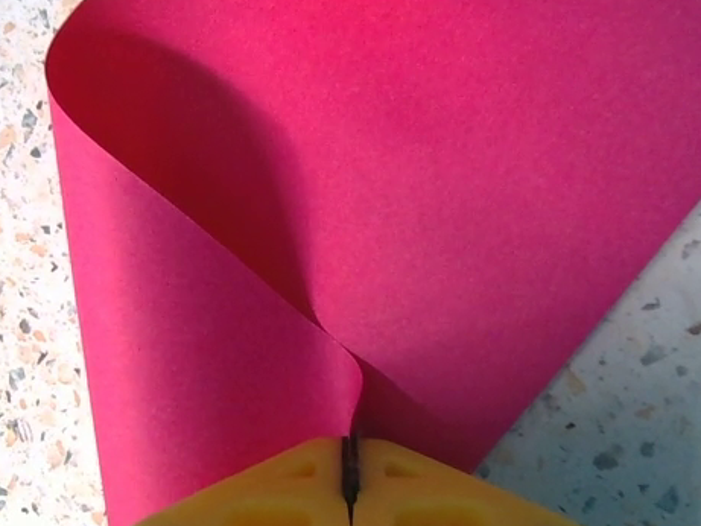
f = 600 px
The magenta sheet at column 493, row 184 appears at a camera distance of 8.8 centimeters.
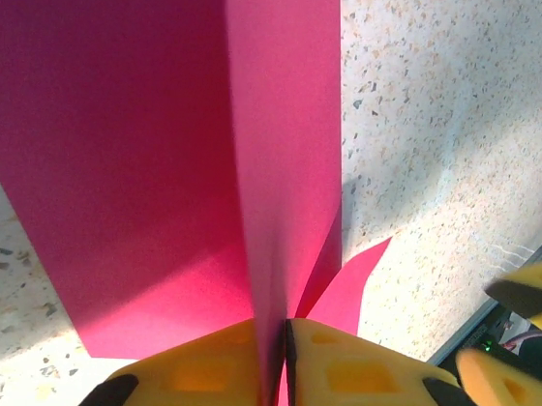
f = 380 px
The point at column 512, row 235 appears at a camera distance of 35.3 centimeters.
